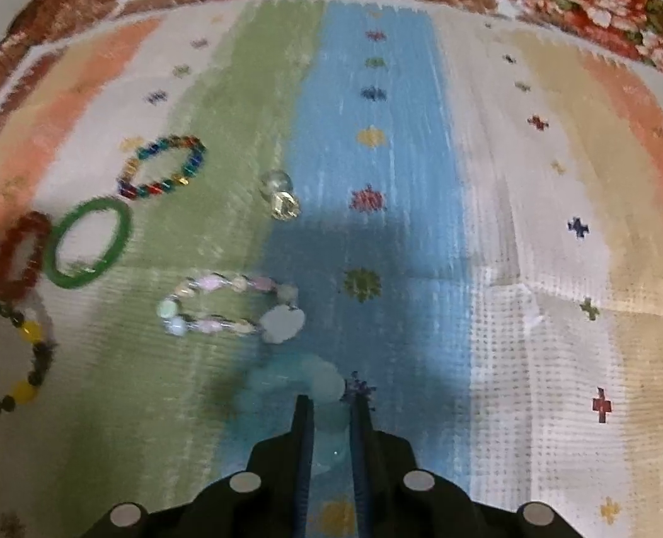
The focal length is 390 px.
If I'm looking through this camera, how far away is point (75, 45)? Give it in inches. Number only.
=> 17.0
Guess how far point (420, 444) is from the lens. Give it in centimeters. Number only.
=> 16.0
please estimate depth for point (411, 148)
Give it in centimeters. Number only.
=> 25.9
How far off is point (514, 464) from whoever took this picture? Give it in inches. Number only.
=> 5.9
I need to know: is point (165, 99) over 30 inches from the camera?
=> No.
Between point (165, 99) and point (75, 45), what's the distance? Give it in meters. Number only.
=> 0.343
